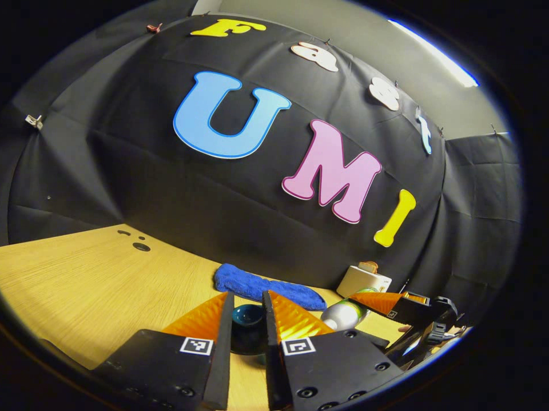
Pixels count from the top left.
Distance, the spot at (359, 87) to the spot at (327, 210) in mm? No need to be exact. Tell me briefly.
It's about 759 mm.

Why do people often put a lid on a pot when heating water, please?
A lid keeps heat and steam in, so the water boils faster.

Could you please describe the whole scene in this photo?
A gripper with two orange-lined fingers reaches over a light wooden table, where there is a rolled blue cloth and a few other objects. Behind the table hangs a black fabric backdrop decorated with large colourful letters. A second, similar orange-lined device is visible on the right.

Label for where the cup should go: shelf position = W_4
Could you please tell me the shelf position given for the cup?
The shelf position given for the cup is W_4.

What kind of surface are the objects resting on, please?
They are resting on a light-coloured wooden table.

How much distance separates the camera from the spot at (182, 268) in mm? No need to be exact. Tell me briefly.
438 mm or so.

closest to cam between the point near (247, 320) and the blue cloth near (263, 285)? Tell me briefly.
The closer one is the point near (247, 320).

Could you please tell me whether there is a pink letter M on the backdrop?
Yes, there is a pink letter M on the backdrop.

